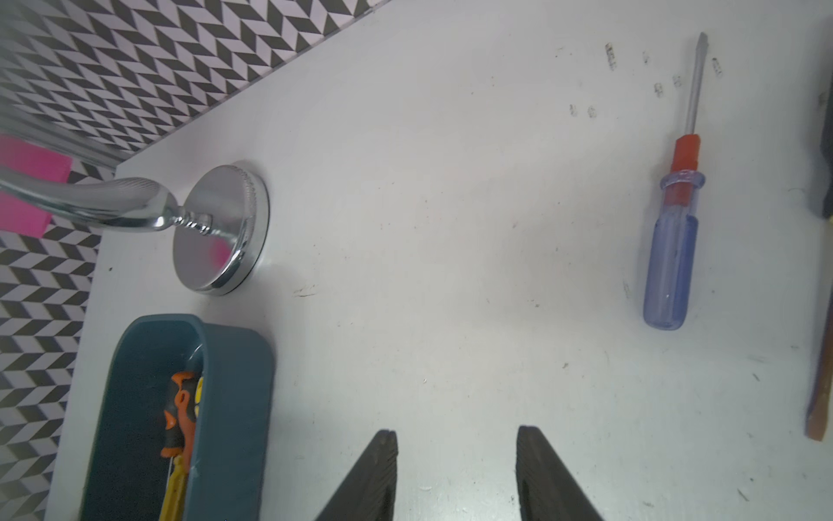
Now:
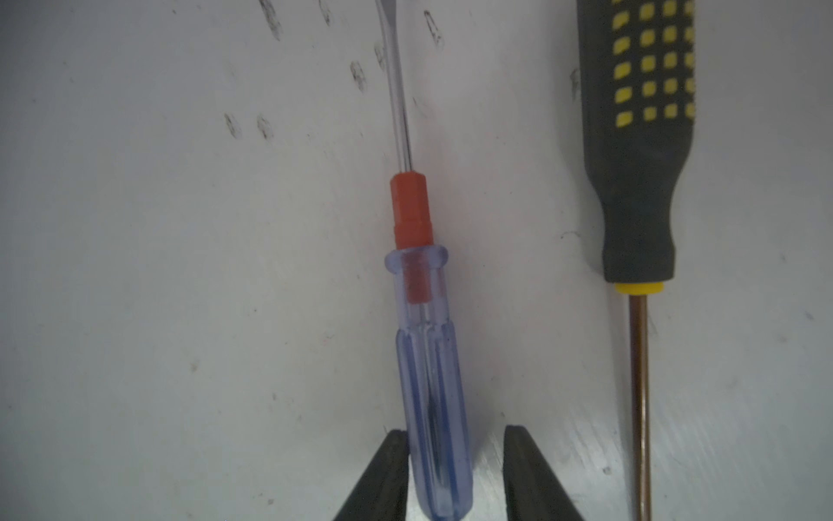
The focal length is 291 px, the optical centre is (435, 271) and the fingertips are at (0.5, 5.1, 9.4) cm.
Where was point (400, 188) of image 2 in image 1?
[682, 143]
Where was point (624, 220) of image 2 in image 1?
out of view
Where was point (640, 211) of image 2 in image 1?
out of view
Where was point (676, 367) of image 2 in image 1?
out of view
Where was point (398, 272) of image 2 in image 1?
[667, 187]
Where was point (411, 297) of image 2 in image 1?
[676, 199]
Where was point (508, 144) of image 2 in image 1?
[761, 133]
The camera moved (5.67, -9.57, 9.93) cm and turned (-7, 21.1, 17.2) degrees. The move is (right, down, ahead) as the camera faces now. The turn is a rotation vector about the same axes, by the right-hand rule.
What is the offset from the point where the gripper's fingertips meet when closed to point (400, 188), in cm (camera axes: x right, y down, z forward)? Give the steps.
Same point in image 1: (682, 143)
Lens distortion: small, but non-square pixels can throw off triangulation
Depth ≈ 9.0 cm
Right of the camera ≈ -1.1 cm
Down from the camera ≈ -2.4 cm
Offset = (right, down, depth) - fingertips = (-1.1, -2.4, 9.0) - (0.5, 5.1, 9.4) = (-1.6, -7.5, -0.4) cm
If I closed now, would that point be between the fingertips? no
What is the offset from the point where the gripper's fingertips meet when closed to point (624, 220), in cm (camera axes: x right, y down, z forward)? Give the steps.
Same point in image 1: out of view, so can't triangulate
Depth ≈ 8.5 cm
Right of the camera = (x - centre x) * depth / focal length = (624 - 435) * 8.5 / 291 = 5.5 cm
Down from the camera = (y - centre y) * depth / focal length = (220 - 271) * 8.5 / 291 = -1.5 cm
Offset = (right, down, depth) - fingertips = (5.5, -1.5, 8.5) - (0.5, 5.1, 9.4) = (5.0, -6.6, -0.9) cm
If I closed now, would that point be between the fingertips? no
